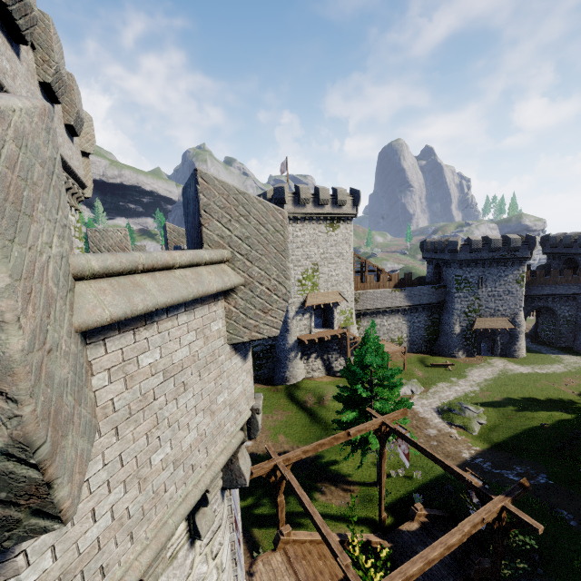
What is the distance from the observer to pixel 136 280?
2.41 m

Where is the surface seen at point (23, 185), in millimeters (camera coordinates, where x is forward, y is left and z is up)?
(1249, 1149, 451)

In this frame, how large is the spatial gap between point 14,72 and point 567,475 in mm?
31383

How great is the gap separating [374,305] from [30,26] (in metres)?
40.0

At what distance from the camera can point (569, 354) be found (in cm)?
4209

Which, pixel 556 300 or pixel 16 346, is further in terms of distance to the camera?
pixel 556 300

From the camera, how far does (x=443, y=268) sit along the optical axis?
44.3m

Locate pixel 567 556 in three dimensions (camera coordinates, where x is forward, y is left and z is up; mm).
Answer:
(13359, -12754, -12211)

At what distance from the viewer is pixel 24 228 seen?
3.98ft

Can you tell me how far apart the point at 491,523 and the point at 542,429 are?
2012cm

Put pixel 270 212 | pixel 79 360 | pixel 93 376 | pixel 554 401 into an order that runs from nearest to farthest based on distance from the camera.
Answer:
pixel 79 360, pixel 93 376, pixel 270 212, pixel 554 401

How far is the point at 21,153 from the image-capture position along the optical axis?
127cm

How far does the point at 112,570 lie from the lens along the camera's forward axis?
2.29m

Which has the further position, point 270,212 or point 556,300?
point 556,300

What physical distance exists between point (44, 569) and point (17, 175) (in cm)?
237

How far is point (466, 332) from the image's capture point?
1670 inches

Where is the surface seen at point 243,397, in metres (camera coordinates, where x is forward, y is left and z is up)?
(4.38, 0.70, -1.61)

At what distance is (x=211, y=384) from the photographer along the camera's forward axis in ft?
11.7

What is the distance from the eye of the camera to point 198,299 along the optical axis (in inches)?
130

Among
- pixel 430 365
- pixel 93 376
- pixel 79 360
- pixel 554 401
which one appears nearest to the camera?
pixel 79 360

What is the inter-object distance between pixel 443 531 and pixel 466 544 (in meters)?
1.12

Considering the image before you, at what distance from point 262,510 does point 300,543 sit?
7.57 metres

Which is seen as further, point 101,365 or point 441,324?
point 441,324
